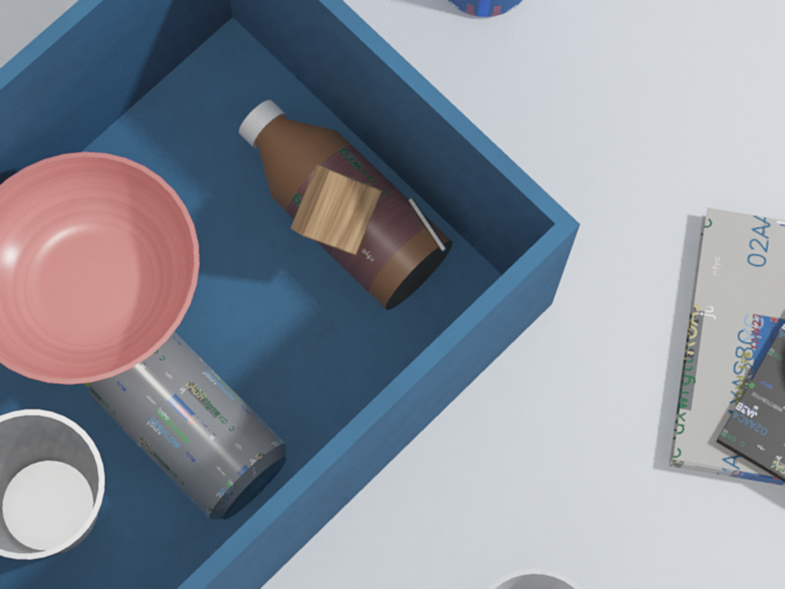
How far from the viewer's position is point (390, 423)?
1.135 m

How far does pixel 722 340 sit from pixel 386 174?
0.244 metres

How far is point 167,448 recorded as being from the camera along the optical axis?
1.196 meters

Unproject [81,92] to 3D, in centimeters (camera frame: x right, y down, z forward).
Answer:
(-19.3, -12.6, 123.2)

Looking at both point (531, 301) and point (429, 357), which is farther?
point (531, 301)

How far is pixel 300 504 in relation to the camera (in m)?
1.103

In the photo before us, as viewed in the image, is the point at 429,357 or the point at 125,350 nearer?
the point at 429,357

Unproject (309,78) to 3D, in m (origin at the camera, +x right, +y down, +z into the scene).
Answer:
(-0.055, -0.141, 1.298)

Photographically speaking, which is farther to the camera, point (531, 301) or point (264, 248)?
point (264, 248)

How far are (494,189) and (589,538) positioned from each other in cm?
23.9

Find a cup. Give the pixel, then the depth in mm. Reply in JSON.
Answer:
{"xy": [46, 484], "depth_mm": 1241}

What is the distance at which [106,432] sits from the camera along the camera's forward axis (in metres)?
1.255

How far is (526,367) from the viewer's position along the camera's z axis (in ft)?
4.178

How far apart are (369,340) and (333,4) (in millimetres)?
232

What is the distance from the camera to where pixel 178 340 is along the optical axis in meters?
1.223

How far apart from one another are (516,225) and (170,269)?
21.2 centimetres

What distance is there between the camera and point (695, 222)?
4.272 ft

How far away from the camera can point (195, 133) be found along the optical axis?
4.298 ft

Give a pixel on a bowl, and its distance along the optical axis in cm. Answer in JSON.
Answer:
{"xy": [90, 267], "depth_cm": 121.7}
